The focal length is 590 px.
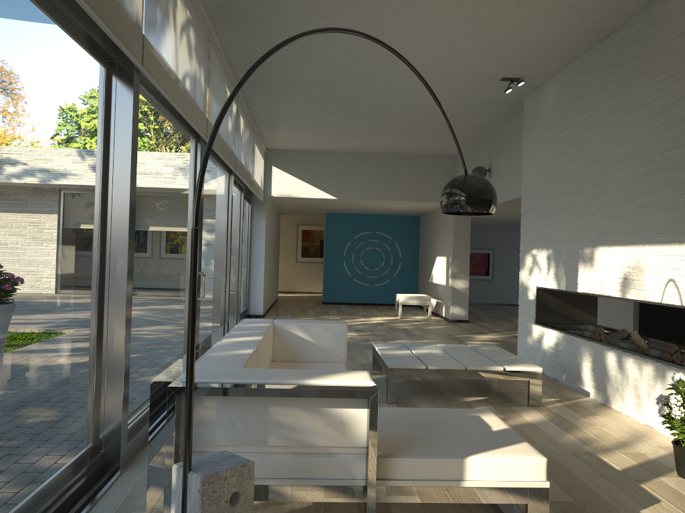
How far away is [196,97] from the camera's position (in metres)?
4.50

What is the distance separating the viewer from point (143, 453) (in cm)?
331

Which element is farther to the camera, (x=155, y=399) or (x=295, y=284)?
(x=295, y=284)

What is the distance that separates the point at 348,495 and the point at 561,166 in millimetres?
4485

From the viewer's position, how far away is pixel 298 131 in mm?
9143

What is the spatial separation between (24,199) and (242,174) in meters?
5.37

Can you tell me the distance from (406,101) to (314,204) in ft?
16.5

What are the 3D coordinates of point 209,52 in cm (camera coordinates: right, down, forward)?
(-112, -166, 501)

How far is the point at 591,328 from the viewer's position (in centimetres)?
562

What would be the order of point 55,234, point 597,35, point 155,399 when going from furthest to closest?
point 597,35 > point 55,234 > point 155,399

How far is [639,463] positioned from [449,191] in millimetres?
1974

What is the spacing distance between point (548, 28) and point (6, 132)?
421cm

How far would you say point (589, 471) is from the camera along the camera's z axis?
128 inches

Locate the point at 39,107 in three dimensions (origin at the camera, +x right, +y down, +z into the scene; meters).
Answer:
(-1.18, -0.55, 2.30)

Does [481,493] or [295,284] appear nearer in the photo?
[481,493]

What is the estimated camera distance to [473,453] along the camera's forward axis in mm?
2339

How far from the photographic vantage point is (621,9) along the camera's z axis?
175 inches

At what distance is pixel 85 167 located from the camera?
2.78m

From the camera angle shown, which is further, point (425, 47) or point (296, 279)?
point (296, 279)

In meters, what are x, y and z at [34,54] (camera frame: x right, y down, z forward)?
(-1.17, -0.74, 2.25)

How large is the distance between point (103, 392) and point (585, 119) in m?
4.51

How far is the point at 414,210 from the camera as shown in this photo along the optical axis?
501 inches

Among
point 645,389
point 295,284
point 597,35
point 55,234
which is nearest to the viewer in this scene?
point 55,234
